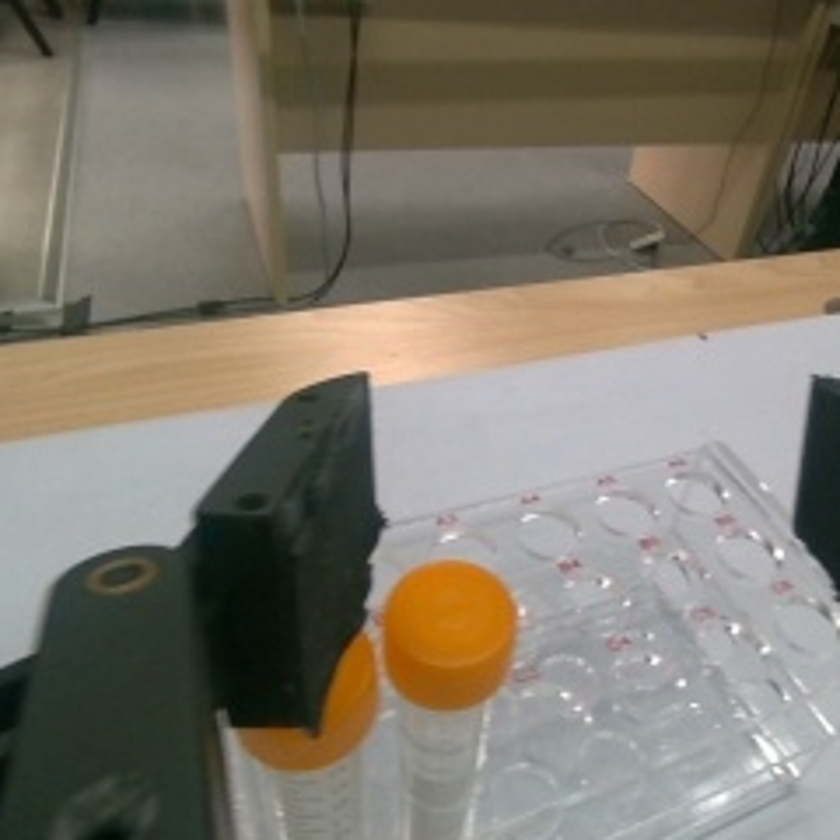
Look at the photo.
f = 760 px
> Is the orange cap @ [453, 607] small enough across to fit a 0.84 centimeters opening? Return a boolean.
false
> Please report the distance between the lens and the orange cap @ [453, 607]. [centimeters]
11.6
